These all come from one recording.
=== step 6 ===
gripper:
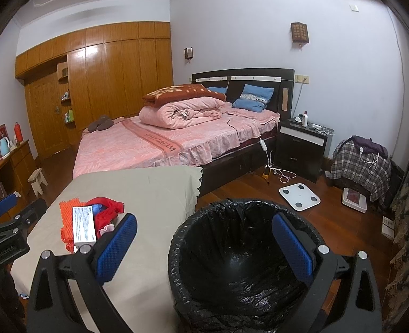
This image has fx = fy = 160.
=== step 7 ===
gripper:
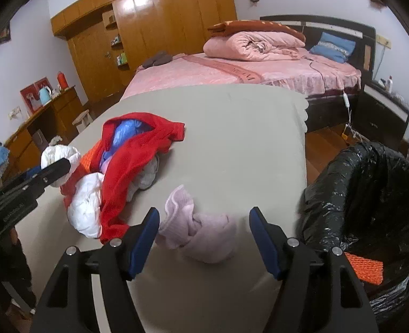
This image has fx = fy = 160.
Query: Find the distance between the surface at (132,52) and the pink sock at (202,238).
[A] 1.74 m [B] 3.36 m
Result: [B]
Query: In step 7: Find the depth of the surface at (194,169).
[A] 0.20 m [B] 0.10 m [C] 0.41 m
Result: [A]
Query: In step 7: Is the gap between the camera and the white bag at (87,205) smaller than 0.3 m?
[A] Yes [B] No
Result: [A]
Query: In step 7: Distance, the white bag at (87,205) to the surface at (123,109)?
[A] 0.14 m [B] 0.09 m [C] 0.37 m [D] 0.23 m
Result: [C]
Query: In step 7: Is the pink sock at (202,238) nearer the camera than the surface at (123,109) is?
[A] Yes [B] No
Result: [A]
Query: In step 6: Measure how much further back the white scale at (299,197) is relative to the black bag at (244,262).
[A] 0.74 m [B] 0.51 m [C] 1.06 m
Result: [A]
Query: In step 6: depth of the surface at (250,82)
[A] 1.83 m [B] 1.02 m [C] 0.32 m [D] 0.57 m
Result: [A]
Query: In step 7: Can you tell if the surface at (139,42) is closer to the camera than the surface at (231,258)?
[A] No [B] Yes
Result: [A]
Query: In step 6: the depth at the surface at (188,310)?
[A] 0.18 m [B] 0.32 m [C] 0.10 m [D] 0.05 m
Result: [A]
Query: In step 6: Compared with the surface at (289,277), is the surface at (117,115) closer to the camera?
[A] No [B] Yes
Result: [A]
